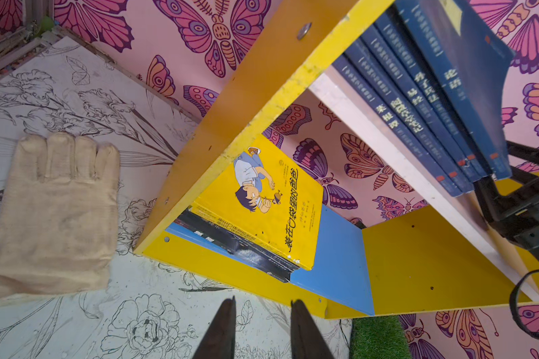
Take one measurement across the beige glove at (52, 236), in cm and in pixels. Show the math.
Physical size ≈ 23.9 cm
Opposite edges: (41, 297), (71, 135)
Apparent size = √((71 − 41)² + (297 − 135)²) = 165 px
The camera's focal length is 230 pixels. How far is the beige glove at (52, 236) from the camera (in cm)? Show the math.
Distance from the camera = focal length × physical size ÷ apparent size = 230 × 23.9 ÷ 165 = 33.3 cm
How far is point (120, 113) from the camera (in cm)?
48.2
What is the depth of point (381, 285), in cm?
52.7
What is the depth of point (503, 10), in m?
0.41
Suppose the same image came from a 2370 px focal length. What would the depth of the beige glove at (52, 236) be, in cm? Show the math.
Distance from the camera = focal length × physical size ÷ apparent size = 2370 × 23.9 ÷ 165 = 343.3 cm
